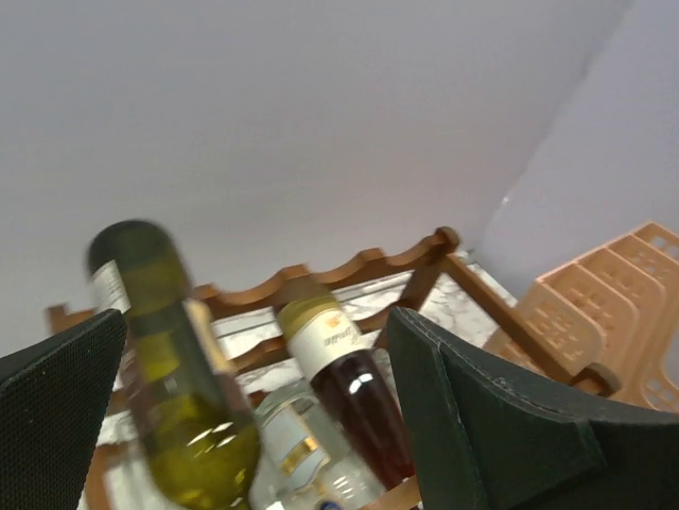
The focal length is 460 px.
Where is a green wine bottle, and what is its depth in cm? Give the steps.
Pixel: (192, 419)
Endpoints: (125, 386), (222, 353)
Size in pixels = √((222 − 125)² + (386 − 353)²) = 102 px
Physical size ≈ 6.4 cm
Distance from the camera = focal length × physical size / size in pixels = 460 × 6.4 / 102 = 28.9 cm
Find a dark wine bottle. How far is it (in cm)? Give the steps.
Pixel: (330, 353)
Endpoints: (320, 398), (375, 363)
Size in pixels = √((375 − 320)² + (398 − 363)²) = 65 px
Physical size ≈ 6.5 cm
Distance from the camera = focal length × physical size / size in pixels = 460 × 6.5 / 65 = 46.0 cm
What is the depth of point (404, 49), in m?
0.54
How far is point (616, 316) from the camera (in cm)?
50.2
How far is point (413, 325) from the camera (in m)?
0.13
